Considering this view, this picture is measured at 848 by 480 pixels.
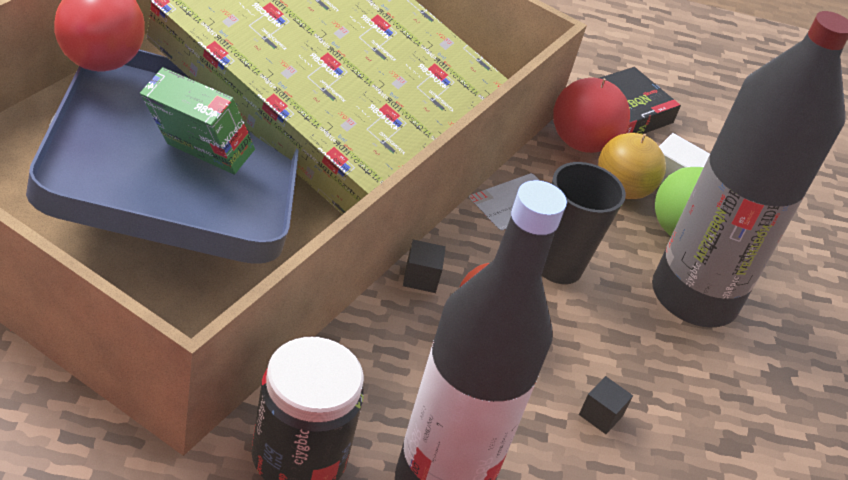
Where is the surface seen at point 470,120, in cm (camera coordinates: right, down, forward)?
(4.2, -10.7, 104.9)

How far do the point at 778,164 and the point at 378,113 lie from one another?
362mm

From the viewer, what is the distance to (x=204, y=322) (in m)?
0.974

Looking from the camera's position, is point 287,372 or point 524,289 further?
point 287,372

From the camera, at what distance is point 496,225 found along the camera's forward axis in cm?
113.5

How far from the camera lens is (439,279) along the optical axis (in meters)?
1.042

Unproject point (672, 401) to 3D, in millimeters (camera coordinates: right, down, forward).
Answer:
(216, 140, 1015)

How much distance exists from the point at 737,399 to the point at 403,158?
0.368 m

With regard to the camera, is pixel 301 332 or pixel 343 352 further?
pixel 301 332

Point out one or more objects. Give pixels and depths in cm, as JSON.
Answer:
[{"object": "cube", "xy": [605, 405], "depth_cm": 95.9}, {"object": "cup", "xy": [581, 221], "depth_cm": 102.8}]

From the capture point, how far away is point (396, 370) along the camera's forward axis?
38.60 inches

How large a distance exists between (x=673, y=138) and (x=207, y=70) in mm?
490

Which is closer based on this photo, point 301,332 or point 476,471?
point 476,471

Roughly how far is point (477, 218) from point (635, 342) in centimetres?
19.7

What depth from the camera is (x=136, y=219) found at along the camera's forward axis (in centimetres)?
91.7

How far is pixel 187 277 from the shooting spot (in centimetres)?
100.7

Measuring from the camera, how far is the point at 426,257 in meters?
1.041

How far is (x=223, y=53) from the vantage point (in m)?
1.069
